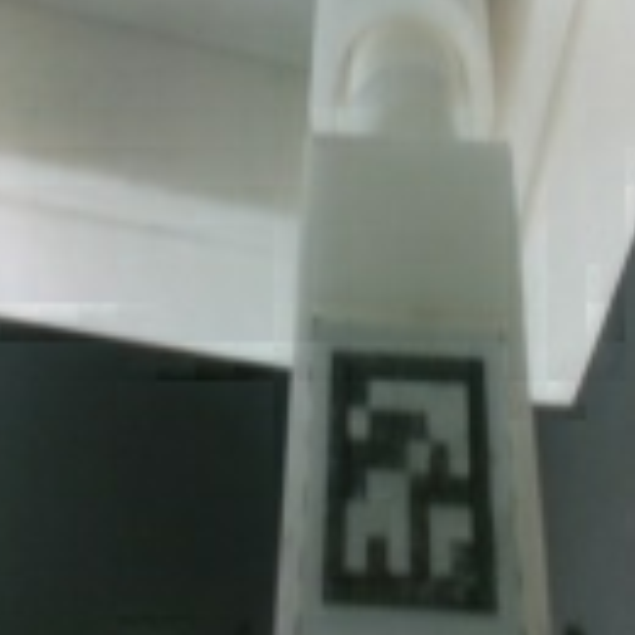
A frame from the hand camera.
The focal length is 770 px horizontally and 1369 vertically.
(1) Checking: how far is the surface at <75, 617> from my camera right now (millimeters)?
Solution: From the lens, the surface at <75, 617> is about 289 millimeters away.
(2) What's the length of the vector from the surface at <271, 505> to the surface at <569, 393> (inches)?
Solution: The surface at <271, 505> and the surface at <569, 393> sit about 4.3 inches from each other.
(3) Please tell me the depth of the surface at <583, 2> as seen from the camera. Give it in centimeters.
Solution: From the viewpoint of this photo, the surface at <583, 2> is 12.2 centimeters away.
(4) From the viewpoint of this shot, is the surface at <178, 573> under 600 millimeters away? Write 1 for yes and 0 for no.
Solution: 1
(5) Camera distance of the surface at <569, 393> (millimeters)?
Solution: The range from the camera to the surface at <569, 393> is 169 millimeters.
